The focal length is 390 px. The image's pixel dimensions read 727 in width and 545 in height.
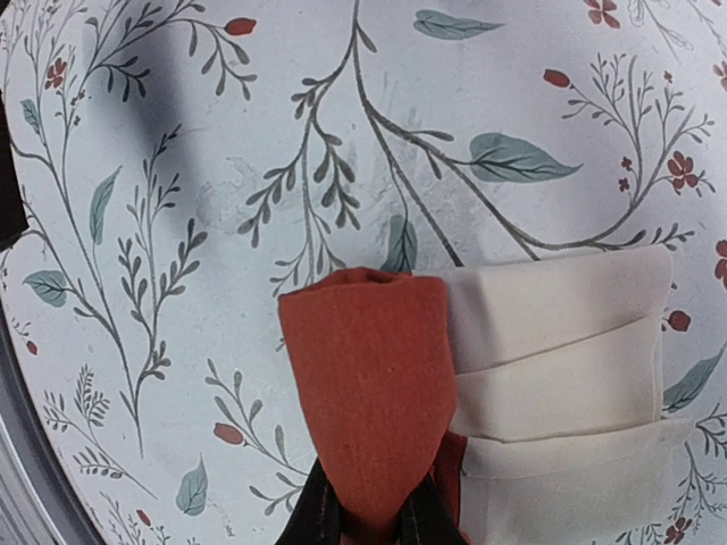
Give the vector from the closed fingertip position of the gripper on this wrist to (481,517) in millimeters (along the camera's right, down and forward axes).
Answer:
(35, 25, 7)

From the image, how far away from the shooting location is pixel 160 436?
0.115m

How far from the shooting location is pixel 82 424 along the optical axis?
0.121 meters

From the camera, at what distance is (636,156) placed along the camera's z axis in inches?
3.62

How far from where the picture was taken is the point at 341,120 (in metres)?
0.103

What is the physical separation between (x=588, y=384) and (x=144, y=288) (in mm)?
142

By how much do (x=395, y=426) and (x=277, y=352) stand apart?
0.049 m

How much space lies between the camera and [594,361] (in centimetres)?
9.7

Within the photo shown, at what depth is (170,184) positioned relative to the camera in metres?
0.110

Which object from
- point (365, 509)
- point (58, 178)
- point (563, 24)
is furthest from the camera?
point (58, 178)

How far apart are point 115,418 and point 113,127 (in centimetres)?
10.8

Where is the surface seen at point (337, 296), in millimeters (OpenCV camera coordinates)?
(-5, 5, 74)

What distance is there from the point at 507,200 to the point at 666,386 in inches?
3.16

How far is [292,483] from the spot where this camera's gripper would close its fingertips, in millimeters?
34

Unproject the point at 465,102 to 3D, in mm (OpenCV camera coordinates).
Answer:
(28, -46, 98)

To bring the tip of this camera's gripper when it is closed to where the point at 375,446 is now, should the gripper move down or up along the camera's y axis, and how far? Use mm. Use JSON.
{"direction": "up", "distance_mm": 18}

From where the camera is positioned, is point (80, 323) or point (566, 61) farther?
point (80, 323)

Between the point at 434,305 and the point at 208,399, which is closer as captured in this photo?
the point at 434,305

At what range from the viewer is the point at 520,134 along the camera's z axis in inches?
3.81

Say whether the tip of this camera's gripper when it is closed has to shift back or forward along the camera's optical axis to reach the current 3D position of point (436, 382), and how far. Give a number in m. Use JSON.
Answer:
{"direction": "back", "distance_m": 0.019}

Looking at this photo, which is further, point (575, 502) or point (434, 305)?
point (575, 502)

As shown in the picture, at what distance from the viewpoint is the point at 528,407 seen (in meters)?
0.099

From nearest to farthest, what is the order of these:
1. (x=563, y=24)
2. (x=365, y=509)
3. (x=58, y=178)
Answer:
(x=365, y=509) → (x=563, y=24) → (x=58, y=178)

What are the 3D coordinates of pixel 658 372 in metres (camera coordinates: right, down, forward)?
(0.091, 0.032, 0.094)

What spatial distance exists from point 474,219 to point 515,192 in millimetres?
14

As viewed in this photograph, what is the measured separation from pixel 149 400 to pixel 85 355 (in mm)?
34

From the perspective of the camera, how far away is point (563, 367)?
0.321 ft
